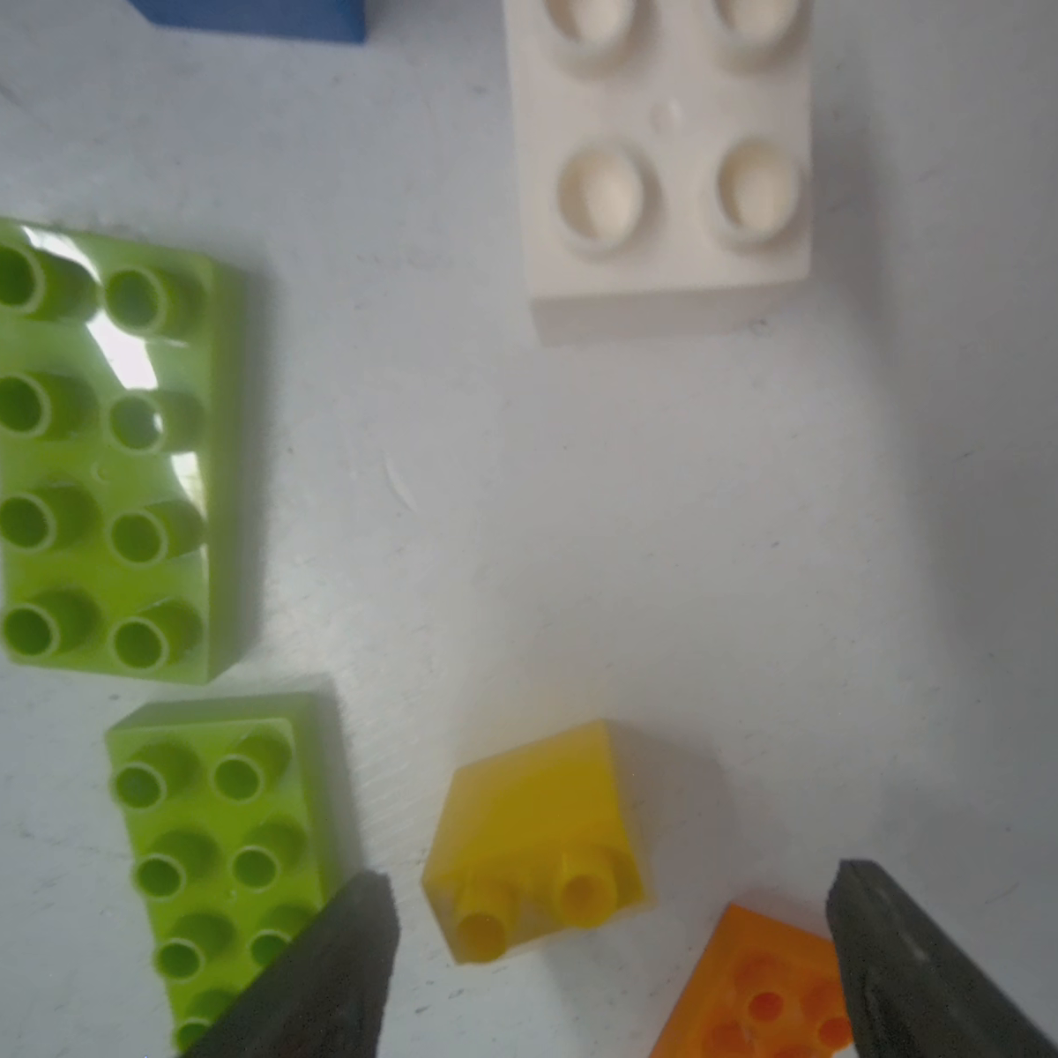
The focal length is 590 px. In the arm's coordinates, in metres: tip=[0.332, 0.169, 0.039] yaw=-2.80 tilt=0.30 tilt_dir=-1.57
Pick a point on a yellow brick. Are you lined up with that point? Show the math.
Yellow brick: at (538, 851)
Going straight down, the gripper lands at: (580, 884)
Error right in the picture ≈ -0.006 m
Error up in the picture ≈ 0.009 m
Picture right, in the arm's axes = (cos(yaw), sin(yaw)) = (cos(-2.80), sin(-2.80)) = (-0.942, -0.335)
Picture up, in the arm's axes = (-sin(yaw), cos(yaw)) = (0.335, -0.942)
Move = error right * picture right + error up * picture up = -0.006 * (-0.942, -0.335) + 0.009 * (0.335, -0.942) = (0.009, -0.006) m
Target = tip + move = (0.332, 0.169) + (0.009, -0.006) = (0.341, 0.163) m
Distance to move = sqrt(0.009^2 + (-0.006)^2) = 0.011 m
Lined up (within 0.02 m)? 0.011 < 0.02, so yes
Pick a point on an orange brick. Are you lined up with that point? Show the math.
Orange brick: at (759, 990)
Going straight down, the gripper lands at: (580, 884)
Error right in the picture ≈ 0.038 m
Error up in the picture ≈ -0.035 m
Picture right, in the arm's axes = (cos(yaw), sin(yaw)) = (cos(-2.80), sin(-2.80)) = (-0.942, -0.335)
Picture up, in the arm's axes = (-sin(yaw), cos(yaw)) = (0.335, -0.942)
Move = error right * picture right + error up * picture up = 0.038 * (-0.942, -0.335) + (-0.035) * (0.335, -0.942) = (-0.048, 0.020) m
Target = tip + move = (0.332, 0.169) + (-0.048, 0.020) = (0.284, 0.189) m
Distance to move = sqrt((-0.048)^2 + 0.020^2) = 0.052 m
Lined up (within 0.02 m)? 0.052 >= 0.02, so no
